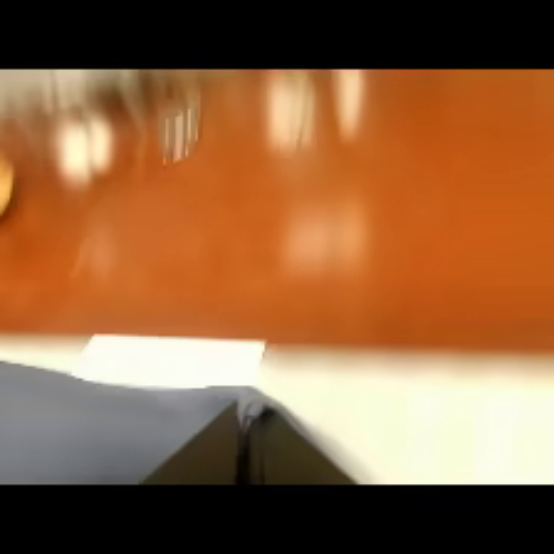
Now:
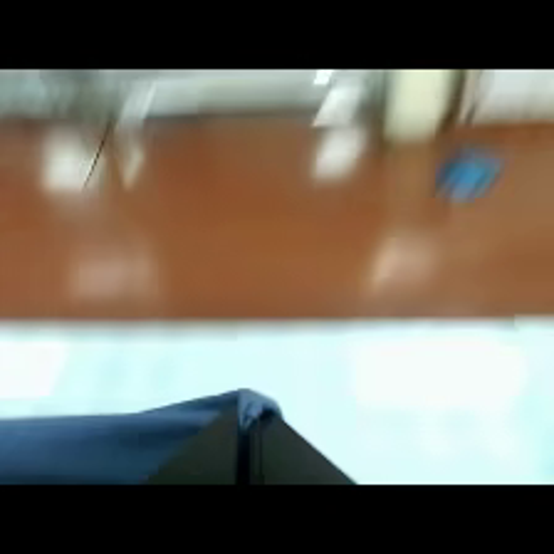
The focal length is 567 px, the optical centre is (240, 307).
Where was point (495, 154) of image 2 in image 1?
out of view
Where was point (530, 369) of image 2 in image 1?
out of view
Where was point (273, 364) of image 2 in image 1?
[452, 426]
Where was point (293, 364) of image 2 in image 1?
[478, 429]
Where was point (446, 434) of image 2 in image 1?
out of view
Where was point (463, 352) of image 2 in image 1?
out of view
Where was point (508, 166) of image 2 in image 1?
out of view
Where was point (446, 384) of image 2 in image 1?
out of view
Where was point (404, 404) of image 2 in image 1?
out of view
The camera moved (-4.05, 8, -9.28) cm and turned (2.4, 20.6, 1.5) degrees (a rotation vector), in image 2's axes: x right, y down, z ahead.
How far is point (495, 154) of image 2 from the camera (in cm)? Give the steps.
In image 1: out of view, so can't triangulate
Estimated depth ≈ 98.6 cm
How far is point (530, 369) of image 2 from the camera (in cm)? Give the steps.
In image 1: out of view, so can't triangulate
Estimated depth ≈ 71.0 cm
